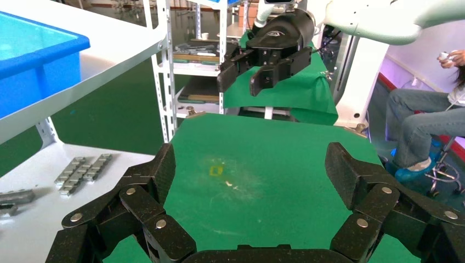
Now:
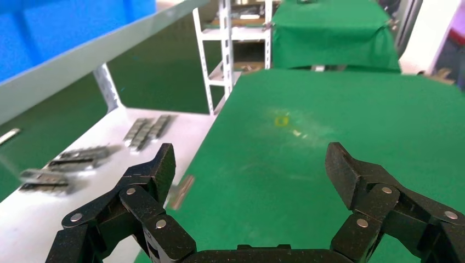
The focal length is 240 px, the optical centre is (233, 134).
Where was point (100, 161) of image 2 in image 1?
[21, 207]
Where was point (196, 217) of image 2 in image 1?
out of view
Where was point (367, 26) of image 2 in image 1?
[308, 75]
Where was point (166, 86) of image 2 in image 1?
[121, 112]
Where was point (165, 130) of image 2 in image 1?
[104, 171]
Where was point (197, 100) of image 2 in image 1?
[152, 129]
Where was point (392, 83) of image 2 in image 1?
[323, 134]
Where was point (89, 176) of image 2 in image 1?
[5, 225]
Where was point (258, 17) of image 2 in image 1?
[214, 55]
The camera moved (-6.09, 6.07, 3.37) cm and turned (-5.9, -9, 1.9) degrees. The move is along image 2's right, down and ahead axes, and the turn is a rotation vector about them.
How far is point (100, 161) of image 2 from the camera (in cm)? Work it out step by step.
In image 1: (21, 207)
Lens distortion: small
Without the rotation = (21, 207) rotated by (5.9, 9, -1.9) degrees = (86, 180)
Shift in y = 180 - 161 = 19 px
Pixels from centre = 180 - 134 = 46 px
Depth = (focal length * move down - pixels from centre * move ahead) / shift = (240 * 6.07 - 46 * 3.37) / 19 = (1456.8 - 155.02) / 19 = 1301.78 / 19 = 68.5 cm
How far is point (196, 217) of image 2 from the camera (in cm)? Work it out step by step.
In image 1: out of view, so can't triangulate
Depth by eye ~ 38.3 cm
